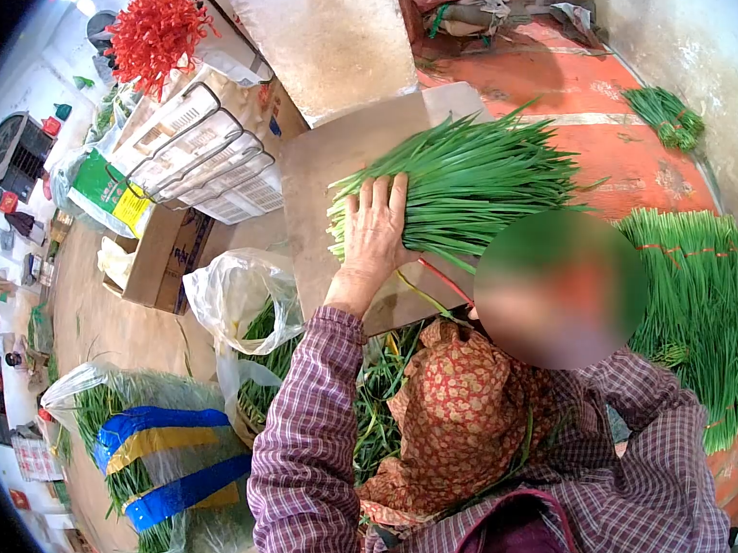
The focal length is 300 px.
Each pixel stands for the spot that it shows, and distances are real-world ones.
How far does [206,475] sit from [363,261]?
22.99 inches

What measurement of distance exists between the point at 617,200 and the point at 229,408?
1.262 metres

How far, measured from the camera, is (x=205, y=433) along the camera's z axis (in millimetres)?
557

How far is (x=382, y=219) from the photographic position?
0.354 metres

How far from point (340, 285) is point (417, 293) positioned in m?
0.132

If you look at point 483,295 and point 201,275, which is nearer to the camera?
point 483,295

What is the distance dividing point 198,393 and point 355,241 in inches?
26.26

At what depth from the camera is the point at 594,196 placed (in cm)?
68.0

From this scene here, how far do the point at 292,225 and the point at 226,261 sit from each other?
0.131 m

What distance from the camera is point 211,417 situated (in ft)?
2.076

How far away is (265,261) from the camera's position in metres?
0.467

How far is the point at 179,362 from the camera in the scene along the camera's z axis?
3.270ft

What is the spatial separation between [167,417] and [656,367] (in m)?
0.889

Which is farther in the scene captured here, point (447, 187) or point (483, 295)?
point (447, 187)

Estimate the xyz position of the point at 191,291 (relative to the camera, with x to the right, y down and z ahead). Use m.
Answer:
(-0.303, 0.025, 0.436)

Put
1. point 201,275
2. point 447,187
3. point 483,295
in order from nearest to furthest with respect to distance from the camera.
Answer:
point 483,295, point 447,187, point 201,275

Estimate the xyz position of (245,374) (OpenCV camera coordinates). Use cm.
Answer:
(-31.0, 23.8, 65.8)

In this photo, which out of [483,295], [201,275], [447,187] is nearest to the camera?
[483,295]

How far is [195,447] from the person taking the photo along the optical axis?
49.2cm

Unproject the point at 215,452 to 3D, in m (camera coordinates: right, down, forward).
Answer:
(-0.379, 0.414, 0.545)

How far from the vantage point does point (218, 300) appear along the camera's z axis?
0.458 meters

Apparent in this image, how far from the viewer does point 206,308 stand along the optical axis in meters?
0.446
